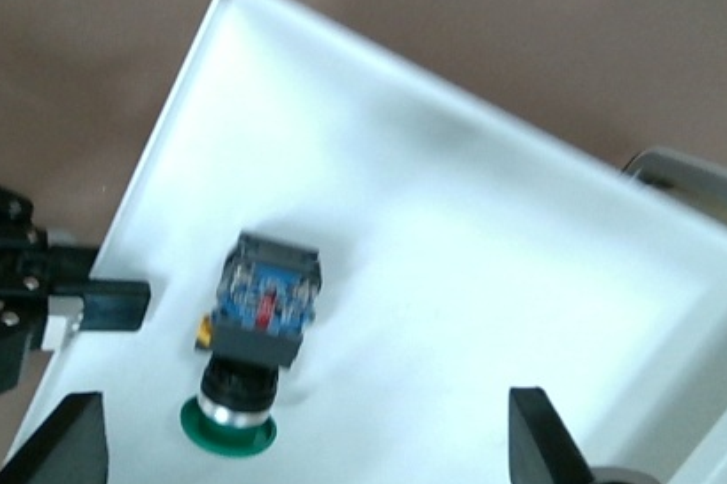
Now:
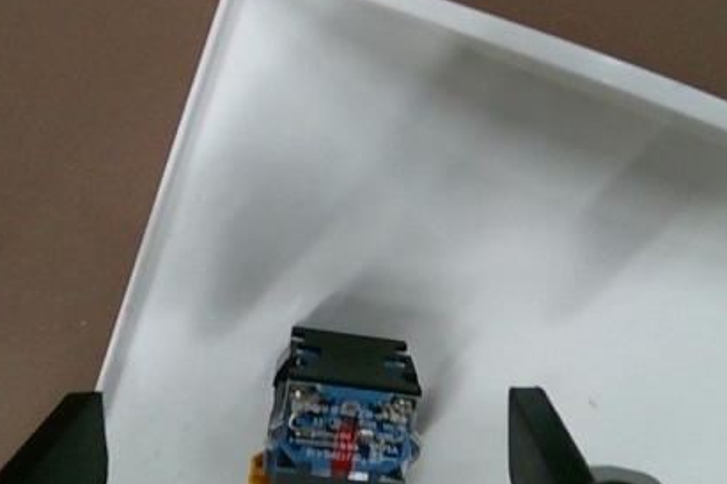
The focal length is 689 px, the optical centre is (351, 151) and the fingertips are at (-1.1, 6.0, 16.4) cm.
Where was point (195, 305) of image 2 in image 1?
[171, 211]
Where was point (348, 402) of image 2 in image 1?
[271, 280]
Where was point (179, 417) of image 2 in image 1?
[153, 279]
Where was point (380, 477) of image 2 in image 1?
[287, 332]
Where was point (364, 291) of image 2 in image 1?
[295, 217]
